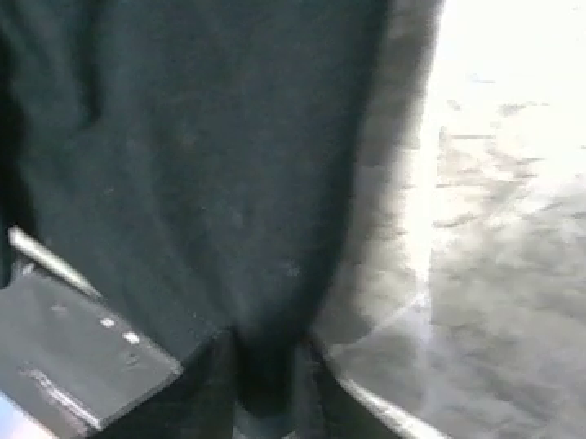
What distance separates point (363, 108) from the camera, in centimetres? approx. 10.7 cm
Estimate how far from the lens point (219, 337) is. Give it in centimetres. approx. 13.7 cm
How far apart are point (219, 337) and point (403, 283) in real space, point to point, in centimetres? approx. 4.2 cm
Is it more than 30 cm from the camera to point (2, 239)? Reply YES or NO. NO
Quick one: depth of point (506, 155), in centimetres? approx. 9.7 cm
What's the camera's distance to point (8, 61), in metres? approx. 0.169 m
